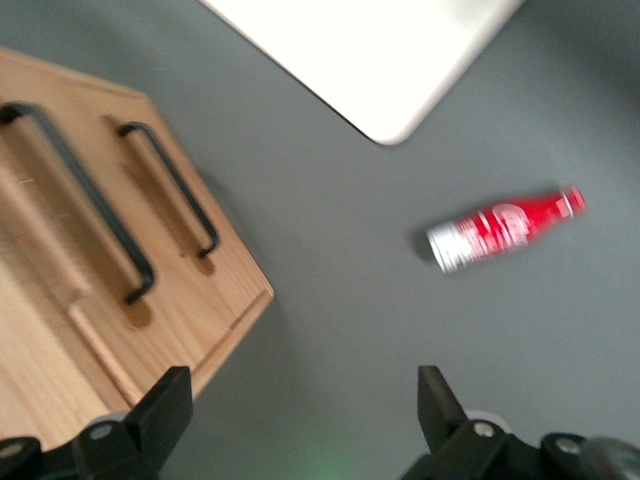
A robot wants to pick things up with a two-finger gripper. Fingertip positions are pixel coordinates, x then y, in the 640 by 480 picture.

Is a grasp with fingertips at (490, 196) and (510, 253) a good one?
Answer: Yes

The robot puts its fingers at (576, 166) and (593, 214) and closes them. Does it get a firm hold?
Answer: No

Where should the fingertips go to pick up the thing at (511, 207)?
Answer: [[493, 200], [510, 247]]

